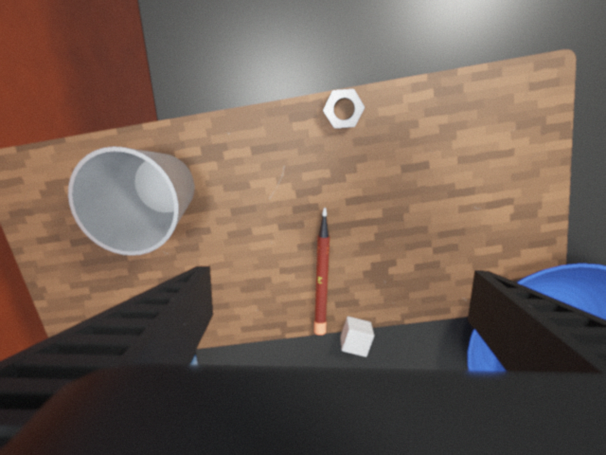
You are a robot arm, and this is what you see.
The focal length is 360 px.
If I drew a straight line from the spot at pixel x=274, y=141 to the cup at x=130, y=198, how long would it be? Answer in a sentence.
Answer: Measured point to point, the spot at pixel x=274, y=141 and the cup at x=130, y=198 are 156 millimeters apart.
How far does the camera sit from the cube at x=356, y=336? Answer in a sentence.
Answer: From the lens, the cube at x=356, y=336 is about 393 millimeters away.
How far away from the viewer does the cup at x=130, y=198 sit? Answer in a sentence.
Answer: In camera coordinates, the cup at x=130, y=198 has a depth of 367 millimeters.
